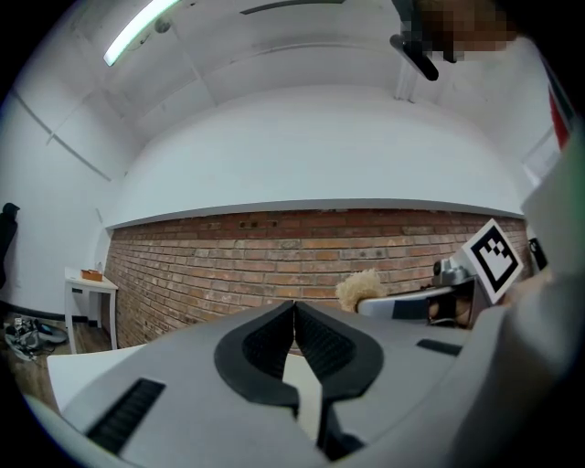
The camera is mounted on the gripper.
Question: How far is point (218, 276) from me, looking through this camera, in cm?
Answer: 69.4 centimeters.

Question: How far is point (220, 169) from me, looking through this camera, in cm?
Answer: 78.0 centimeters.

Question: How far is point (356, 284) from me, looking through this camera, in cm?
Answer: 14.6 centimeters.

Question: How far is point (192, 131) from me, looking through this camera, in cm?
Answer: 114.0 centimeters.

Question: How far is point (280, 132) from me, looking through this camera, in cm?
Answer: 82.4 centimeters.

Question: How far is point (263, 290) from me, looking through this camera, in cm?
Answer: 63.8 centimeters.

